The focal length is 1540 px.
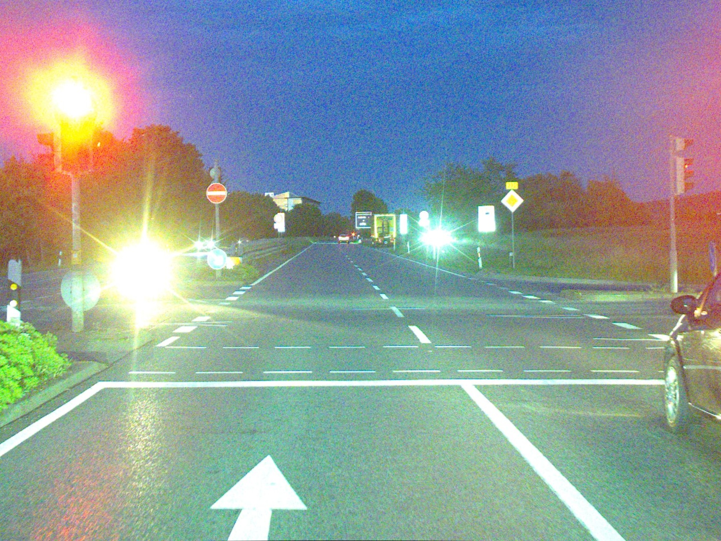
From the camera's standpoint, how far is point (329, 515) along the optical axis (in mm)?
8198

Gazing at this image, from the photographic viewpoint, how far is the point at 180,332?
23317 mm

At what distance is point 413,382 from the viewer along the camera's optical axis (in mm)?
15295

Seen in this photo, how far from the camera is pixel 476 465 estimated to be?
397 inches

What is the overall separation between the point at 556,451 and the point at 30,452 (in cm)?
357

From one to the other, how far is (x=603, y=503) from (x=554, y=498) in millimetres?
271

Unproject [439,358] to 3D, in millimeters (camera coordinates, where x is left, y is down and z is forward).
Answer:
(-932, 1035, 18331)

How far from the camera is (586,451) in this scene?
1066 cm

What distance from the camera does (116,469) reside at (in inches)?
383

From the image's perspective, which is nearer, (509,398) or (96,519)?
(96,519)

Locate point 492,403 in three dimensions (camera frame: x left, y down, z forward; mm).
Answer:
(-1153, 1157, 13548)

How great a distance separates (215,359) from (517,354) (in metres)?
3.80

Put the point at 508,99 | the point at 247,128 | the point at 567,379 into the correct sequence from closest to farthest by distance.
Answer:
the point at 567,379 < the point at 247,128 < the point at 508,99

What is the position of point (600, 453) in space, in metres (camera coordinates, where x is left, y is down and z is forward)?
(-1.64, 1.24, 10.59)

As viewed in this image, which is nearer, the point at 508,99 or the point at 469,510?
the point at 469,510

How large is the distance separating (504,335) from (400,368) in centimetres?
597

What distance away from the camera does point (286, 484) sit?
9.24 m

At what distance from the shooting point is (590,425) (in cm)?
1216

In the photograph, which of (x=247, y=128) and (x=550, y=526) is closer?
(x=550, y=526)

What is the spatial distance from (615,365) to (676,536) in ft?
33.2

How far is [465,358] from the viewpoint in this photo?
60.8 ft

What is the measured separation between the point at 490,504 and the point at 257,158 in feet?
123

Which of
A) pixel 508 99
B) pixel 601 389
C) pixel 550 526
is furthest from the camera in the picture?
pixel 508 99
